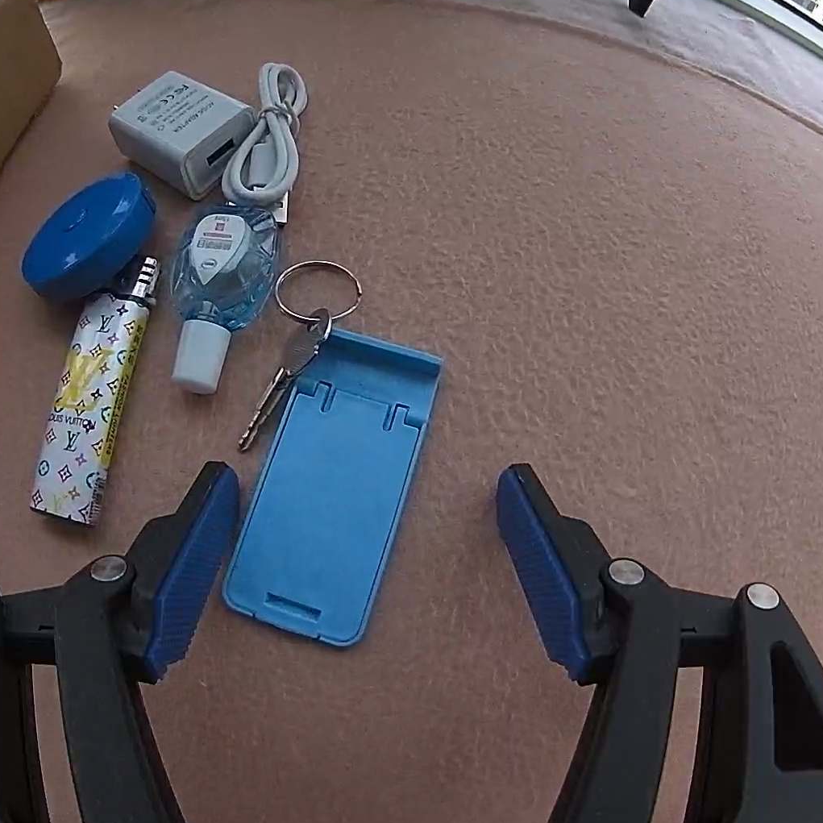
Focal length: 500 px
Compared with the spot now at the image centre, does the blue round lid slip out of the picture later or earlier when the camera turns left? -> later
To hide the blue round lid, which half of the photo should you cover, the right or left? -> left
